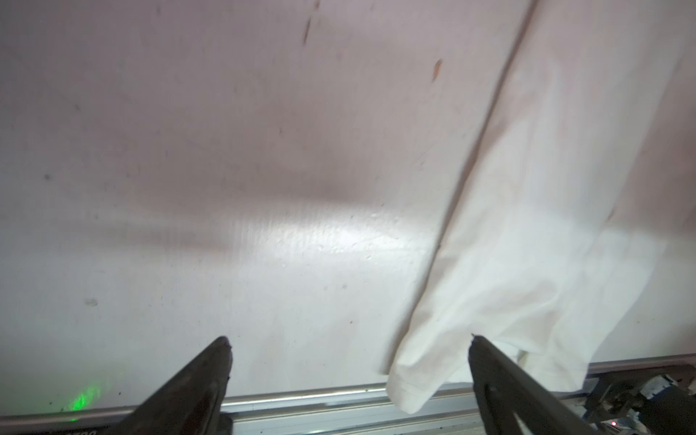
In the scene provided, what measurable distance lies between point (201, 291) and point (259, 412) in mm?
106

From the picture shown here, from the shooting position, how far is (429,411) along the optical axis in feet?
0.754

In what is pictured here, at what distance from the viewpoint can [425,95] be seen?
0.132 m

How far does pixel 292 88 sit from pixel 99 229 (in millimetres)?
112

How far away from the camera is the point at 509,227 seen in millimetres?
177

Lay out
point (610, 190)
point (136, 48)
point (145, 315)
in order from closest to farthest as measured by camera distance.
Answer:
point (136, 48), point (145, 315), point (610, 190)

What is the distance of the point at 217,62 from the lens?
0.106 metres

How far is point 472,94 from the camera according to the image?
0.453ft

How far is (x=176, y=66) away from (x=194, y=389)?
116 millimetres

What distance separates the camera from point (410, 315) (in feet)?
0.603

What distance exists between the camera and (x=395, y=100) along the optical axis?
0.130 metres

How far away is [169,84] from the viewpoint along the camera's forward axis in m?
0.105

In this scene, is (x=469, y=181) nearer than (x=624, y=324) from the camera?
Yes

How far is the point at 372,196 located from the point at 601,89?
162 millimetres

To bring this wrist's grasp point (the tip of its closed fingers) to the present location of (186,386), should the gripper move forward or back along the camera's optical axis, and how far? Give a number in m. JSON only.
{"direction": "back", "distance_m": 0.023}

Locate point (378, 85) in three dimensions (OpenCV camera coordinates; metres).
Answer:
(0.015, -0.062, 0.125)

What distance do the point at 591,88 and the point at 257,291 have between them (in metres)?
0.240

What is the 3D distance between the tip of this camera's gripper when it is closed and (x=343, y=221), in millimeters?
70

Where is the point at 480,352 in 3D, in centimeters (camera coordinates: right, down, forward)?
(4.7, 4.6, 8.7)

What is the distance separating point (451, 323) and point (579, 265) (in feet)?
0.411

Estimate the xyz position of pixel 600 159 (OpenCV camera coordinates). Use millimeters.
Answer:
(183, -37, 176)

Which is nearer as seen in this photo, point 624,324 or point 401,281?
point 401,281

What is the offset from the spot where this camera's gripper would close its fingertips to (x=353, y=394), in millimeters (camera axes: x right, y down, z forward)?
(5, 85, 103)

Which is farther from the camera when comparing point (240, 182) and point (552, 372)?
point (552, 372)

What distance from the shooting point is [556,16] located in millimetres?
134

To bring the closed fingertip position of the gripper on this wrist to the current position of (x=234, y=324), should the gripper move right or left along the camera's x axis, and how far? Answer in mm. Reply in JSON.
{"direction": "left", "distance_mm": 70}

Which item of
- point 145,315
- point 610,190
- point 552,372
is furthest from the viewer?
point 552,372
